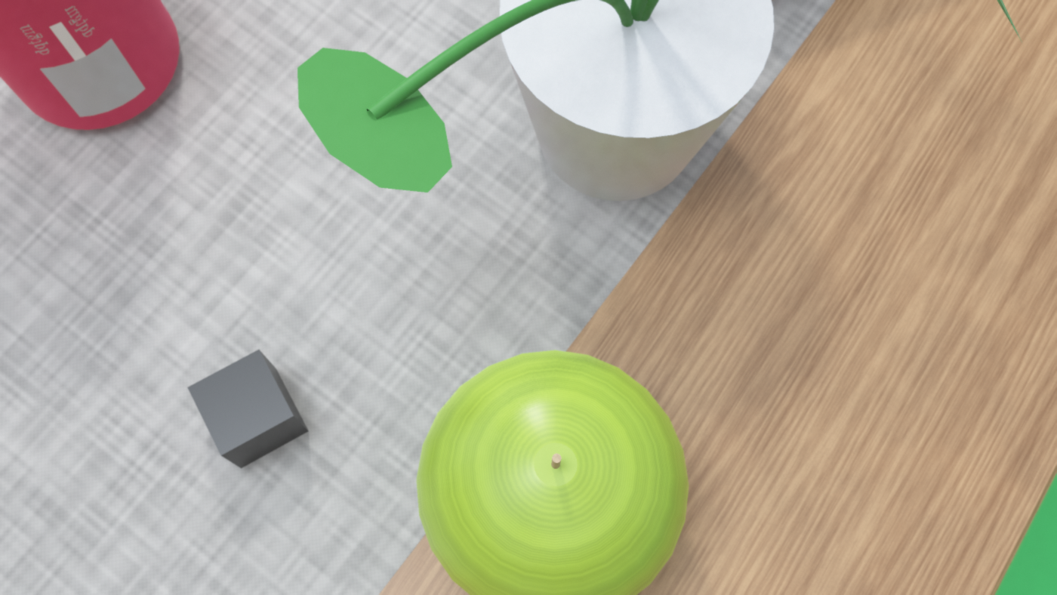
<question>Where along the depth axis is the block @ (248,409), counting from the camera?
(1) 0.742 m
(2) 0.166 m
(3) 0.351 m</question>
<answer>3</answer>
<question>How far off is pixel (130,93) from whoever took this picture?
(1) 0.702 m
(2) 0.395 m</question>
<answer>2</answer>
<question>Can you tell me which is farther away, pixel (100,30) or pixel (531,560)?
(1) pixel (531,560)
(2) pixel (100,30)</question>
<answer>2</answer>
